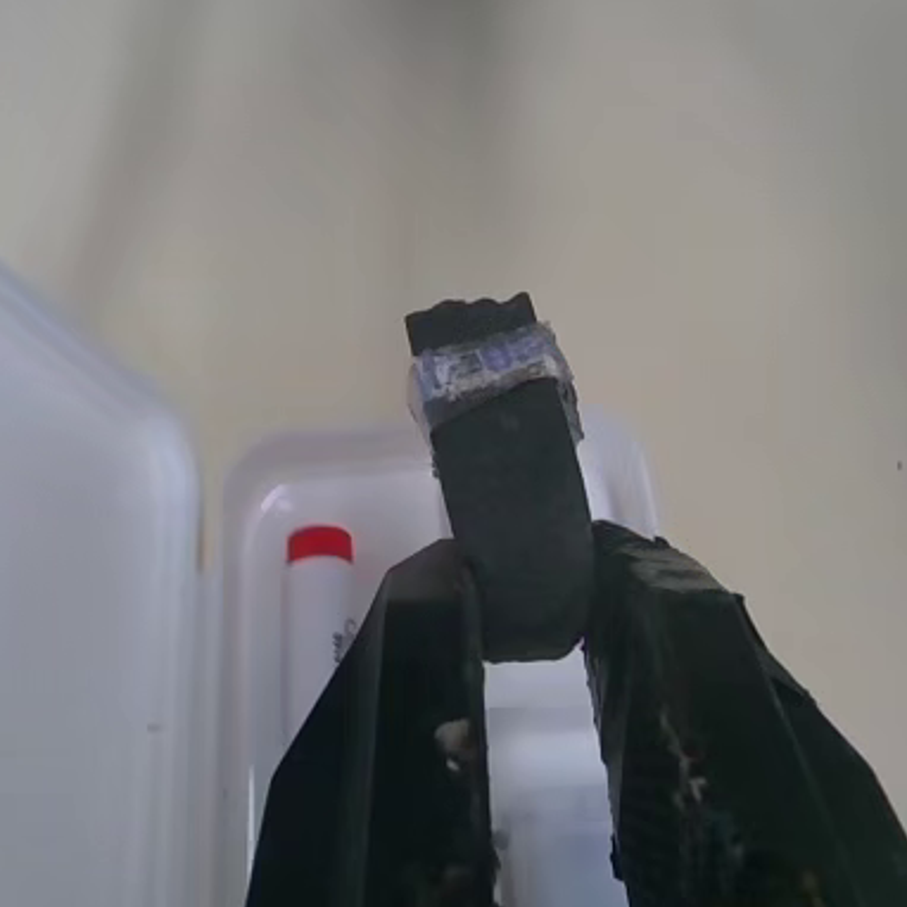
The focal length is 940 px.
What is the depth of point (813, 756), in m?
0.066
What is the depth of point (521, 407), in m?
0.087
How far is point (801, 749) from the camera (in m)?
0.066
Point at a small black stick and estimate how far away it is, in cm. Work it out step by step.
Location: (497, 468)
Edges: (468, 303), (567, 653)
Size in pixels = sqrt((567 - 468)^2 + (653 - 303)^2) = 364 px
Real size: about 3.5 cm
Distance = focal length * real size / size in pixels = 940 * 3.5 / 364 = 9.0 cm
